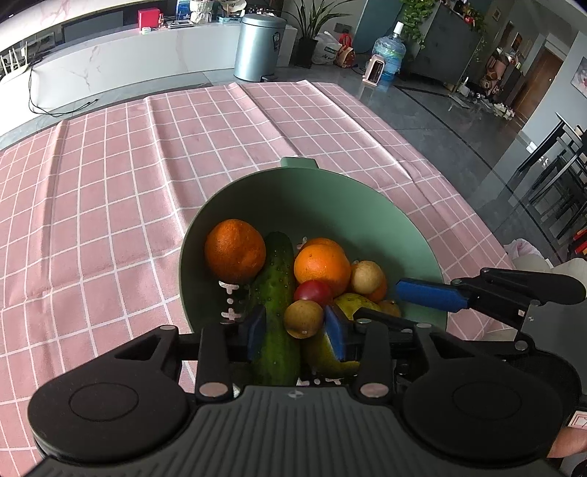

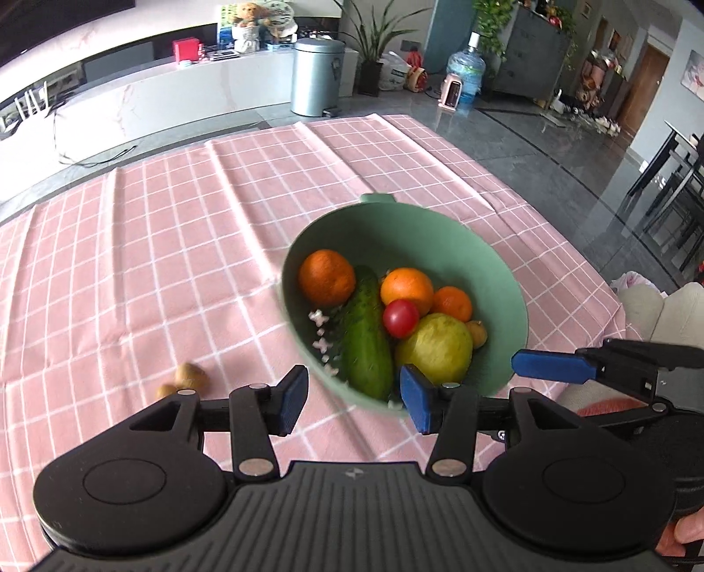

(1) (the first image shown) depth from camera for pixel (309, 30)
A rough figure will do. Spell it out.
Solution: one thousand four hundred ninety-five millimetres
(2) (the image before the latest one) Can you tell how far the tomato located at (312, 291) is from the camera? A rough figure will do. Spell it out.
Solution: one hundred seventy-eight millimetres
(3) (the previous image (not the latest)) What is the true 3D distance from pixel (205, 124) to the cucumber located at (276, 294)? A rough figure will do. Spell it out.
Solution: three hundred seven millimetres
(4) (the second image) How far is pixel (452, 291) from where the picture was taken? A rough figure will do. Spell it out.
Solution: two hundred ninety millimetres
